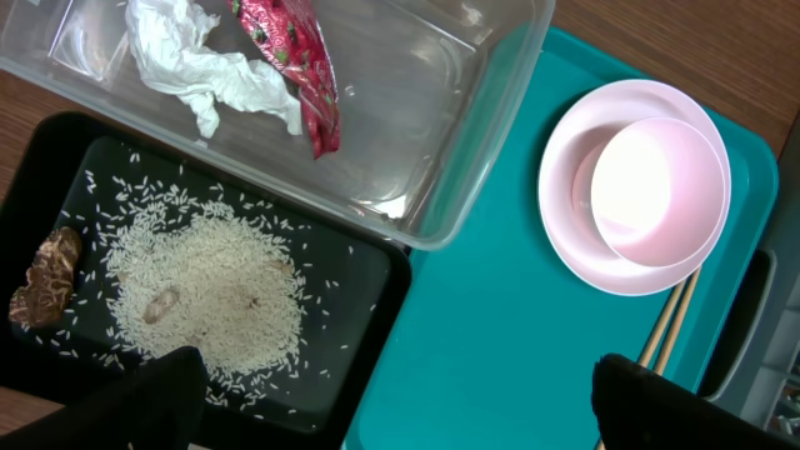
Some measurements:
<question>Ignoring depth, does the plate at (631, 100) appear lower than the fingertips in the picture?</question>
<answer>no</answer>
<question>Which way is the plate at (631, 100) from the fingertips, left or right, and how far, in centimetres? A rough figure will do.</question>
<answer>right: 20 centimetres</answer>
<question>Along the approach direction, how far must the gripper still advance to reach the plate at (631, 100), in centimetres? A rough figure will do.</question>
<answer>29 centimetres</answer>
